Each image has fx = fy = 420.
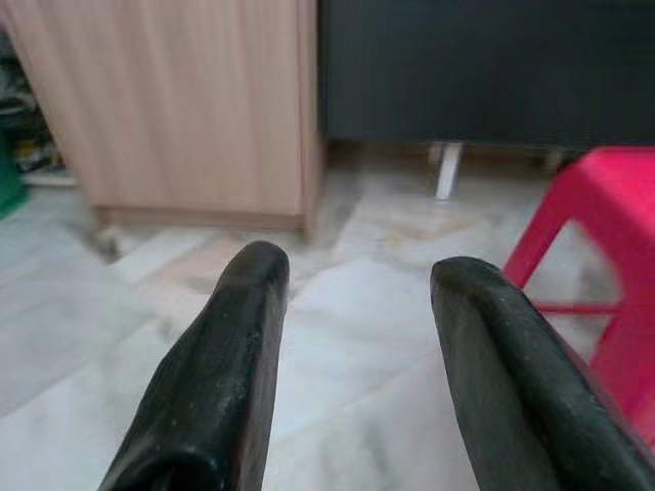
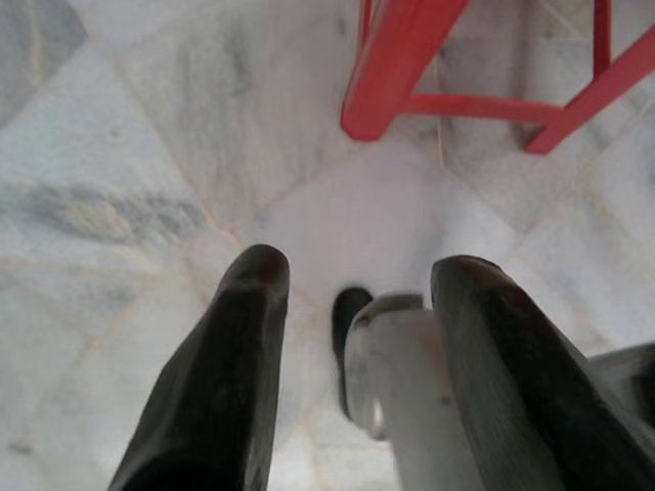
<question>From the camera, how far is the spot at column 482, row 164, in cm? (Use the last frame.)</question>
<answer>approx. 65 cm</answer>
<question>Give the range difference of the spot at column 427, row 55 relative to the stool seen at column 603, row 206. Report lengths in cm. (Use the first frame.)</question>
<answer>approx. 46 cm</answer>
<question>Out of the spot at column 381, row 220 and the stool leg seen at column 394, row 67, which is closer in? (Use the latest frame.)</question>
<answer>the stool leg seen at column 394, row 67</answer>
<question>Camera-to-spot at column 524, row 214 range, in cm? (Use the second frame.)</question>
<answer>approx. 65 cm</answer>
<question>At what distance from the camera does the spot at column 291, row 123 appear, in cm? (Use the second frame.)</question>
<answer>approx. 64 cm</answer>
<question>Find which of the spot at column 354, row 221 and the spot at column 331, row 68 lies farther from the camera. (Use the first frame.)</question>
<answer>the spot at column 354, row 221</answer>
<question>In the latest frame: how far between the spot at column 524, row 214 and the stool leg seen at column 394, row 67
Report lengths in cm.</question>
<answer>approx. 35 cm</answer>
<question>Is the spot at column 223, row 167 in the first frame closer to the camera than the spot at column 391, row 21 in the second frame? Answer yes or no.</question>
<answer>no</answer>
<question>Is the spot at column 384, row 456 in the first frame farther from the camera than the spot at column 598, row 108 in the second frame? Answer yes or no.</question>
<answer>yes</answer>
